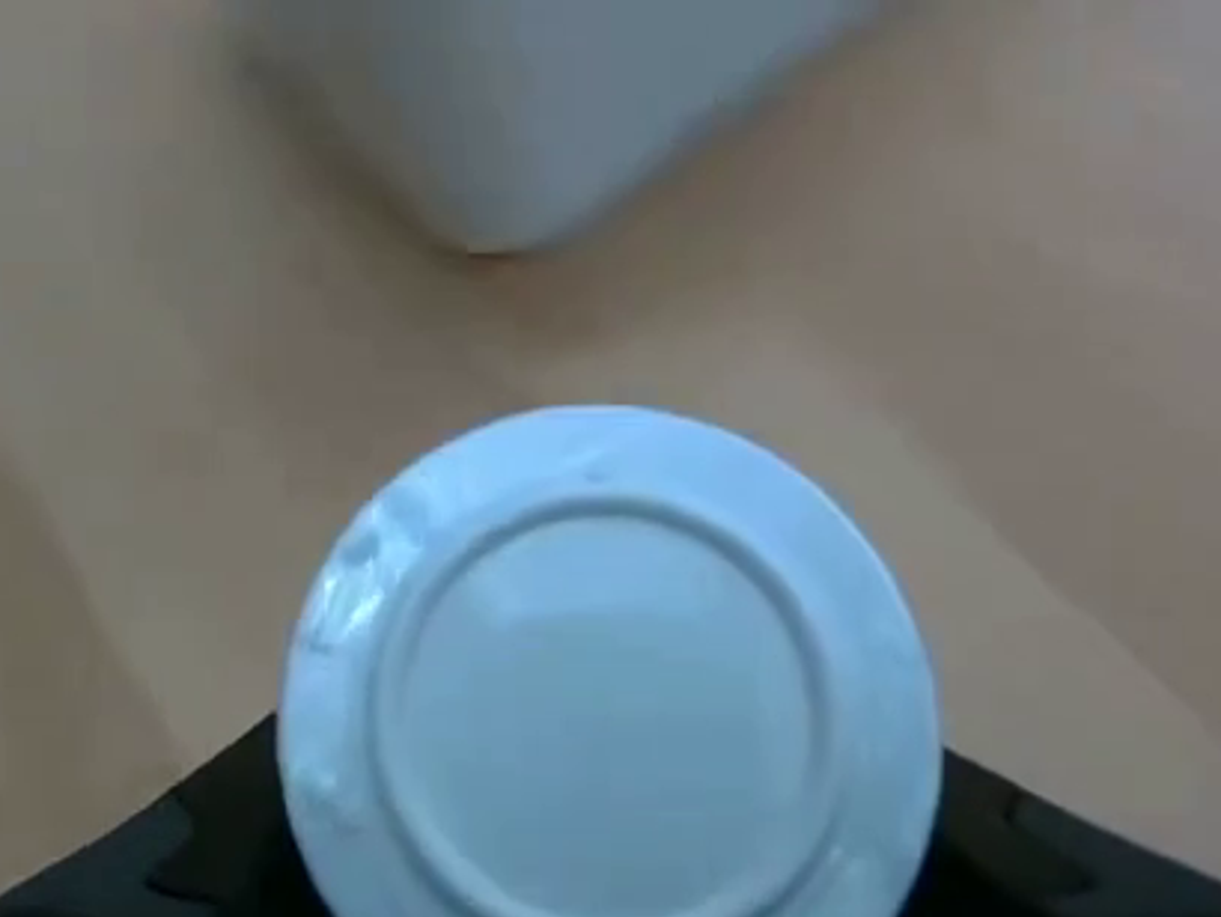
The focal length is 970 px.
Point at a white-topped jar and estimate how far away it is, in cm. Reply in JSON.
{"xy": [609, 730], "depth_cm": 6.7}
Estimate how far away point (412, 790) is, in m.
0.07
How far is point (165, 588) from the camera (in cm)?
19.5
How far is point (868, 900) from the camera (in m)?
0.07
